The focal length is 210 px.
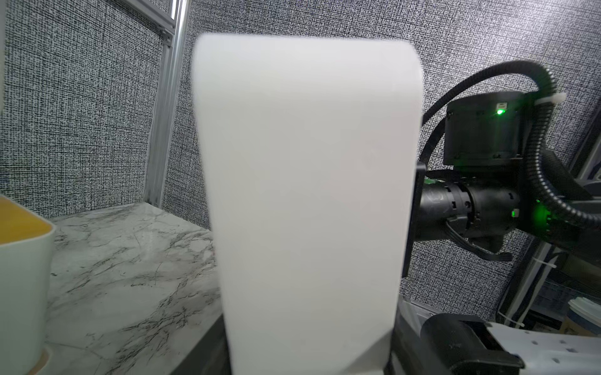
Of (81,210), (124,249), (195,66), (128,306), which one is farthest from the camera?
(81,210)

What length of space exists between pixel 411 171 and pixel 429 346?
56 mm

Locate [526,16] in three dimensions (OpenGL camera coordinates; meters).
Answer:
(0.449, 0.338, -0.430)

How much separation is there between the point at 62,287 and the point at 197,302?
0.581 ft

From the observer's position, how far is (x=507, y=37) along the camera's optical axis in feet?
1.448

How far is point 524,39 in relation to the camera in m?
0.436

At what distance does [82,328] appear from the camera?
255 mm

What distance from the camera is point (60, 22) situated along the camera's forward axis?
1.291 ft

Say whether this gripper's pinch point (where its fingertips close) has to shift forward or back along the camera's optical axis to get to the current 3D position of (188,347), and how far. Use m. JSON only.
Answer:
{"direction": "back", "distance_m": 0.026}

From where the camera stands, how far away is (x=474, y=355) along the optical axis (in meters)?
0.195

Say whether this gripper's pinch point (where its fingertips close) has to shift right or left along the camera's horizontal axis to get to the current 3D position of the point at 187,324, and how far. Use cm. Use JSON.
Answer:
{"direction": "left", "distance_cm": 17.3}

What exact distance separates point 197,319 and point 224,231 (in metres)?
0.336

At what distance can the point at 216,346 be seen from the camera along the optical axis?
7.1 cm

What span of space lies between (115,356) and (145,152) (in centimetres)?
53.8

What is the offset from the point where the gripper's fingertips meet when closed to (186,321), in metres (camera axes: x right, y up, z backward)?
(-0.175, -0.127, -0.208)

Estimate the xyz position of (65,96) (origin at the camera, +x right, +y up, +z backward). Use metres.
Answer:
(-0.494, 0.182, -0.429)

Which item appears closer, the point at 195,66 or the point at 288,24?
the point at 195,66

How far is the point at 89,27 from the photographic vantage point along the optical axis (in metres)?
0.430

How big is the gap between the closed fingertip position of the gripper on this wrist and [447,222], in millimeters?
142

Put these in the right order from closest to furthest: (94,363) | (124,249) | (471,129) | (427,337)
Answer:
1. (427,337)
2. (471,129)
3. (94,363)
4. (124,249)

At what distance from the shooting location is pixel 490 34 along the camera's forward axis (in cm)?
44.7

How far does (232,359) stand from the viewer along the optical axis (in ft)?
0.231

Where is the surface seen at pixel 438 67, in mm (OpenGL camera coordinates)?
(296, 264, -475)

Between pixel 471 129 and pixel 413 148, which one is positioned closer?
pixel 413 148

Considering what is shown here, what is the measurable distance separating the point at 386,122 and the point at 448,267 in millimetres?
606

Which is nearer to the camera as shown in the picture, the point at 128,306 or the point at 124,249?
the point at 128,306

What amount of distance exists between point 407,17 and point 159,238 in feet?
2.377
